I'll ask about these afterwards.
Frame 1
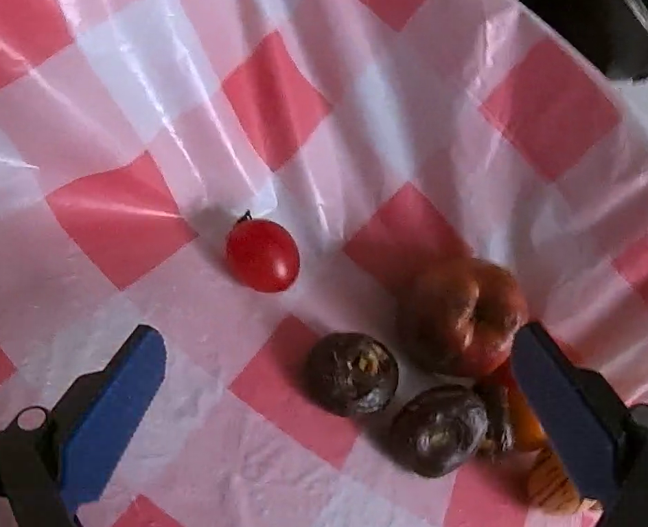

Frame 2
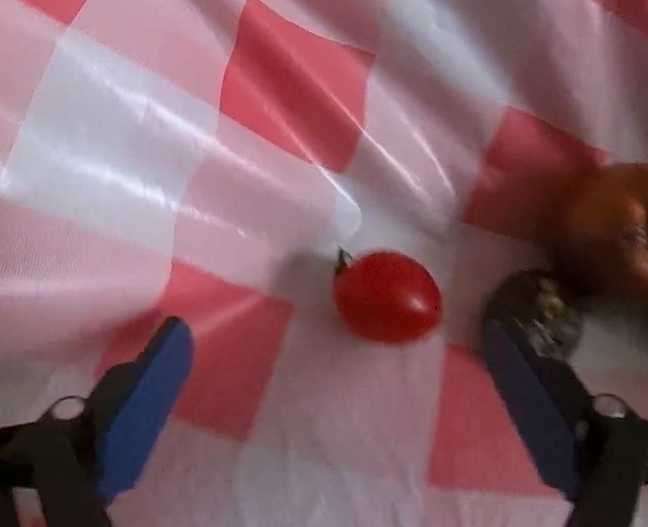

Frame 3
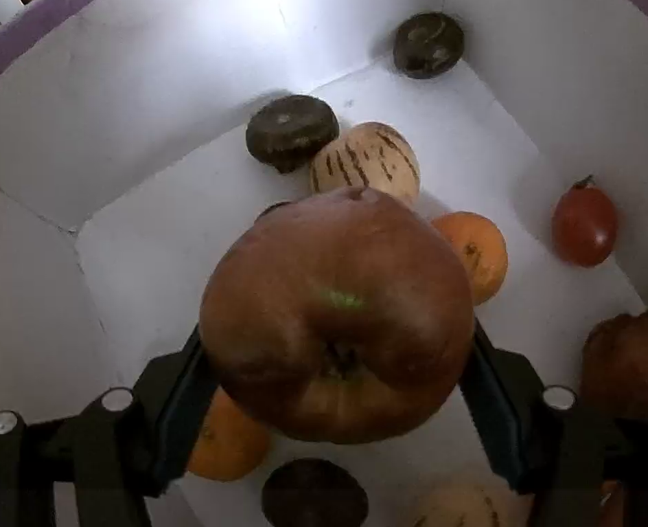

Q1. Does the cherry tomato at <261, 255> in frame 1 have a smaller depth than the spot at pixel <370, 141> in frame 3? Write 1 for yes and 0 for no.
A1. 0

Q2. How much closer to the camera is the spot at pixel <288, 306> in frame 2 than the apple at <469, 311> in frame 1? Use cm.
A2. 3 cm

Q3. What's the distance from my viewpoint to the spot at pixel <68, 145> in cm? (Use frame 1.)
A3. Around 14 cm

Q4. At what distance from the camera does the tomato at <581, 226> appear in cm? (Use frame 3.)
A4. Around 16 cm

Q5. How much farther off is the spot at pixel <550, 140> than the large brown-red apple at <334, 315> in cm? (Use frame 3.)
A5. Around 11 cm

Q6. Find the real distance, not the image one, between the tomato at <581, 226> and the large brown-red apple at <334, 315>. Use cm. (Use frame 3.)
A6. Around 14 cm

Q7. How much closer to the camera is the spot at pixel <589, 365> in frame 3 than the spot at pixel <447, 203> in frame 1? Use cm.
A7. 7 cm

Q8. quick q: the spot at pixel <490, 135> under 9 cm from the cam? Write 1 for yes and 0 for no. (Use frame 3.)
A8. 0

